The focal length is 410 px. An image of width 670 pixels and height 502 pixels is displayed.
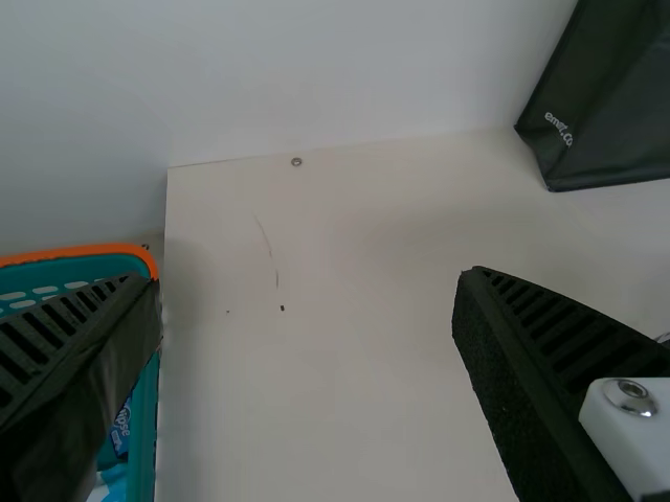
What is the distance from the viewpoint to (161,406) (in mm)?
387

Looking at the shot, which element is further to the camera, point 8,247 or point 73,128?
point 8,247

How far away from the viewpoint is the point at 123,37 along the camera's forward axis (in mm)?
382

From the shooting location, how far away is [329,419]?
0.382 m

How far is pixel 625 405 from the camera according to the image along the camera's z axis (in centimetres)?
6.3

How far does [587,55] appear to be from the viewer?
43.9 centimetres

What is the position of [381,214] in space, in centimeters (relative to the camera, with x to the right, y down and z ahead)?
(5.7, -3.6, 50.1)

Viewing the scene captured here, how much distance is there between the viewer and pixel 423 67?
18.63 inches

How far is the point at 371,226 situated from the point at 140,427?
0.310 meters

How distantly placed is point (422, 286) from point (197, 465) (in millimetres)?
282

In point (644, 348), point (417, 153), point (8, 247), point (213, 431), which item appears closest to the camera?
point (644, 348)

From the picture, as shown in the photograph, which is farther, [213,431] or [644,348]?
[213,431]

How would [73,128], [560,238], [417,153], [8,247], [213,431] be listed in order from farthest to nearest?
[8,247], [417,153], [560,238], [73,128], [213,431]

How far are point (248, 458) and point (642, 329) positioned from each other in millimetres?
422

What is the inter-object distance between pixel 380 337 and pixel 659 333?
0.973ft

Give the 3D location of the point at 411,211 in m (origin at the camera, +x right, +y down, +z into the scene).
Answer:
(0.095, -0.040, 0.504)

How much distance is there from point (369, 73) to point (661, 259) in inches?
15.93

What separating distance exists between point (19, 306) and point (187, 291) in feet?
0.661

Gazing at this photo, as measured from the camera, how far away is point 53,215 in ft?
1.842

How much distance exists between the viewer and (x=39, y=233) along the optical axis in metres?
0.583

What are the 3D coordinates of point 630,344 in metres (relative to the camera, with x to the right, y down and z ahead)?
(0.058, 0.020, 0.079)

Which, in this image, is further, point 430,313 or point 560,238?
point 560,238

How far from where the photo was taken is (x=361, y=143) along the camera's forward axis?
0.558 metres
